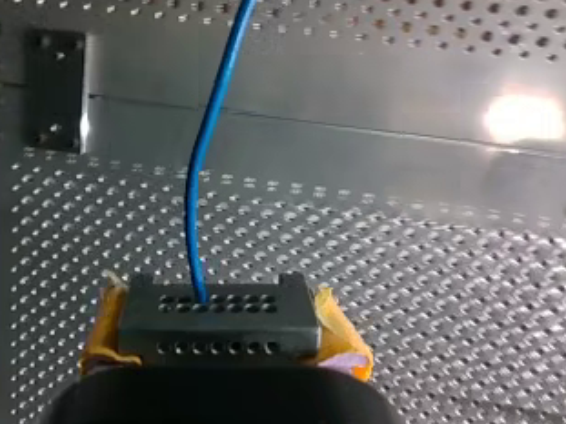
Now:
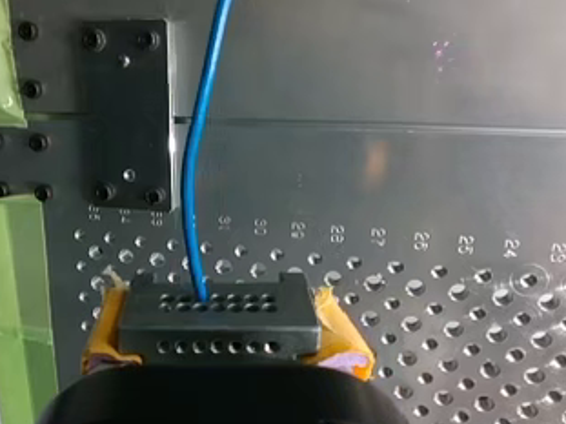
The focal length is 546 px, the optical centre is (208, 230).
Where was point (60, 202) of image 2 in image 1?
[5, 143]
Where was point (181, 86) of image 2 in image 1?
[93, 75]
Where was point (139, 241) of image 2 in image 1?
[58, 172]
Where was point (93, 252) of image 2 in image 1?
[26, 178]
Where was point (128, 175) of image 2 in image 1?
[54, 128]
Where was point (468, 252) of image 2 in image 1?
[251, 188]
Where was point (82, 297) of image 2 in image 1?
[16, 209]
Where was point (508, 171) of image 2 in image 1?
[272, 143]
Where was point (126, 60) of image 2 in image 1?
[60, 56]
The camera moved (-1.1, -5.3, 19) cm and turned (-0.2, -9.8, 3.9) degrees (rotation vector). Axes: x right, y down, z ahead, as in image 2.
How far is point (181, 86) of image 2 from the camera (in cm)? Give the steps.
Match in image 1: (93, 75)
Lens distortion: small
Without the rotation = (93, 75) rotated by (0.2, 9.8, -3.9) degrees = (178, 81)
Parallax in y = 81 - 86 = -5 px, too small to triangulate
Depth ≈ 28.4 cm
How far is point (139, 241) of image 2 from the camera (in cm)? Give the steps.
Match in image 1: (58, 172)
Lens distortion: small
Without the rotation = (58, 172) rotated by (0.2, 9.8, -3.9) degrees = (151, 179)
Parallax in y = 179 - 241 = -62 px
Pixels from centre = 179 - 230 = -51 px
Depth = (focal length × move down - pixels from centre × move ahead) / parallax = (546 × (-5.3) - (-51) × 19) / (-62) = (-2893.8 - (-969)) / (-62) = -1924.8 / (-62) = 31.0 cm
